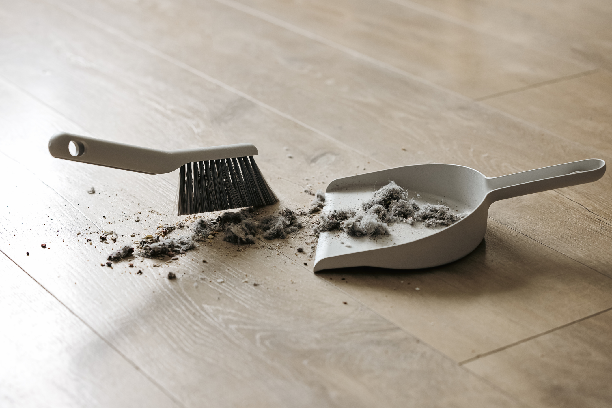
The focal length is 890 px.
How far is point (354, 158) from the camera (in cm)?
113.1
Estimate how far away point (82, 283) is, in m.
0.884
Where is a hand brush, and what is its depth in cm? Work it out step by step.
Pixel: (196, 173)
Edges: (49, 142), (274, 195)
Apparent size = sqrt((274 - 49)^2 + (195 - 142)^2) = 231 px
True size ≈ 24.9 cm
Distance from the camera = focal length * true size / apparent size = 890 * 24.9 / 231 = 95.9 cm
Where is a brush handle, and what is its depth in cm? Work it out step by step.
Pixel: (139, 153)
Edges: (49, 151), (254, 155)
Apparent size = sqrt((254 - 49)^2 + (155 - 151)^2) = 205 px
True size ≈ 20.8 cm
Distance from the camera = focal length * true size / apparent size = 890 * 20.8 / 205 = 90.3 cm
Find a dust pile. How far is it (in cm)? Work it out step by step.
Pixel: (384, 213)
Edges: (320, 218), (462, 215)
Apparent size = sqrt((462 - 320)^2 + (218 - 215)^2) = 142 px
True size ≈ 15.1 cm
Distance from the camera = focal length * true size / apparent size = 890 * 15.1 / 142 = 94.6 cm
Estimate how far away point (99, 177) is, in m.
1.079
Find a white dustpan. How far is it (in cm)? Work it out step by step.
Pixel: (434, 190)
Edges: (319, 244), (605, 163)
Apparent size = sqrt((605 - 319)^2 + (244 - 163)^2) = 297 px
True size ≈ 30.6 cm
Distance from the camera = focal length * true size / apparent size = 890 * 30.6 / 297 = 91.7 cm
